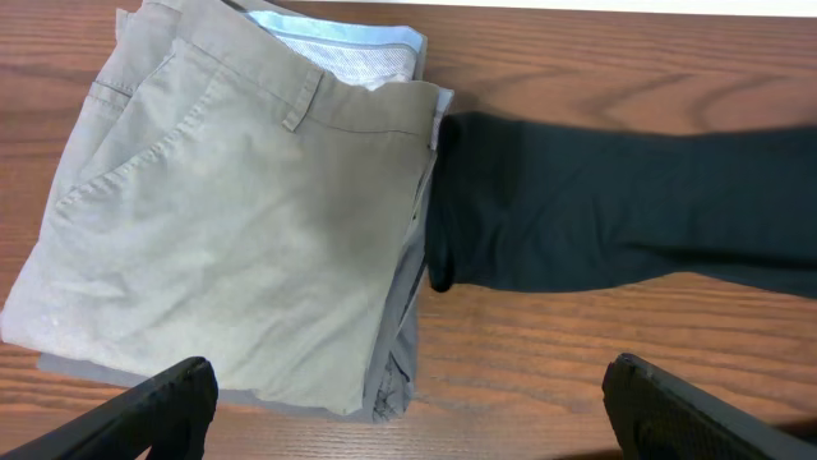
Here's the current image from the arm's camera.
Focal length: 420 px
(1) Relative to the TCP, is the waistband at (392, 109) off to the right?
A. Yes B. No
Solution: B.
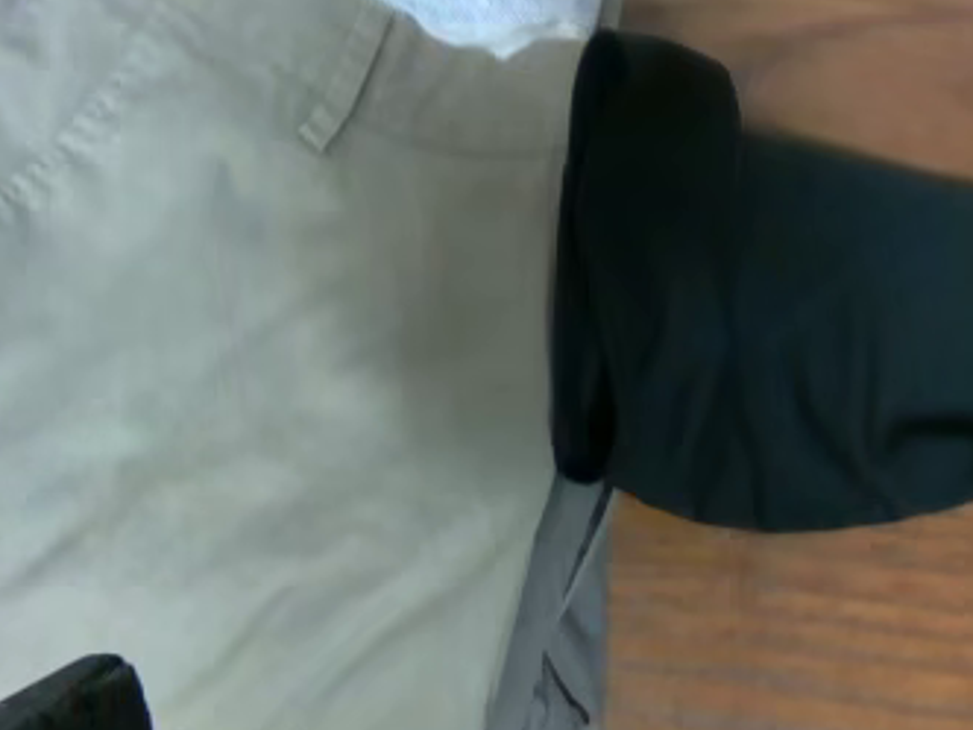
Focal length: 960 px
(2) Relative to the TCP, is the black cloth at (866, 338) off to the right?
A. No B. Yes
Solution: B.
